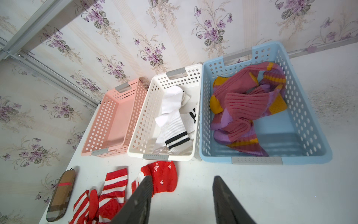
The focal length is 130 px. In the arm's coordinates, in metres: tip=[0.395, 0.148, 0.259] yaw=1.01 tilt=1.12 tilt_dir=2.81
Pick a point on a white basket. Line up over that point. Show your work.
White basket: pixel (155, 157)
Spot straight below the gripper: (228, 198)
Error right in the picture ≈ -0.148 m
Error up in the picture ≈ 0.079 m
Picture right, in the arm's axes = (cos(yaw), sin(yaw)) = (cos(1.01), sin(1.01)) = (0.532, 0.847)
Picture up, in the arm's axes = (-sin(yaw), cos(yaw)) = (-0.847, 0.532)
Move = error right * picture right + error up * picture up = -0.148 * (0.532, 0.847) + 0.079 * (-0.847, 0.532) = (-0.146, -0.083) m
Goal = tip + move = (0.395, 0.148) + (-0.146, -0.083) = (0.249, 0.065) m
Length of the move = sqrt((-0.146)^2 + (-0.083)^2) = 0.168 m
Lined up to begin with (within 0.02 m)? 0.168 >= 0.02, so no
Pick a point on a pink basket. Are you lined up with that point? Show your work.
Pink basket: pixel (101, 152)
Spot straight below the gripper: (228, 198)
Error right in the picture ≈ -0.372 m
Error up in the picture ≈ 0.119 m
Picture right, in the arm's axes = (cos(yaw), sin(yaw)) = (cos(1.01), sin(1.01)) = (0.532, 0.847)
Picture up, in the arm's axes = (-sin(yaw), cos(yaw)) = (-0.847, 0.532)
Move = error right * picture right + error up * picture up = -0.372 * (0.532, 0.847) + 0.119 * (-0.847, 0.532) = (-0.299, -0.252) m
Goal = tip + move = (0.395, 0.148) + (-0.299, -0.252) = (0.096, -0.104) m
Length of the move = sqrt((-0.299)^2 + (-0.252)^2) = 0.391 m
Lined up (within 0.02 m)? 0.391 >= 0.02, so no
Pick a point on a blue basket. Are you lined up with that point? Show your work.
Blue basket: pixel (256, 160)
Spot straight below the gripper: (228, 198)
Error right in the picture ≈ 0.072 m
Error up in the picture ≈ 0.050 m
Picture right, in the arm's axes = (cos(yaw), sin(yaw)) = (cos(1.01), sin(1.01)) = (0.532, 0.847)
Picture up, in the arm's axes = (-sin(yaw), cos(yaw)) = (-0.847, 0.532)
Move = error right * picture right + error up * picture up = 0.072 * (0.532, 0.847) + 0.050 * (-0.847, 0.532) = (-0.004, 0.088) m
Goal = tip + move = (0.395, 0.148) + (-0.004, 0.088) = (0.391, 0.236) m
Length of the move = sqrt((-0.004)^2 + 0.088^2) = 0.088 m
Lined up (within 0.02 m)? 0.088 >= 0.02, so no
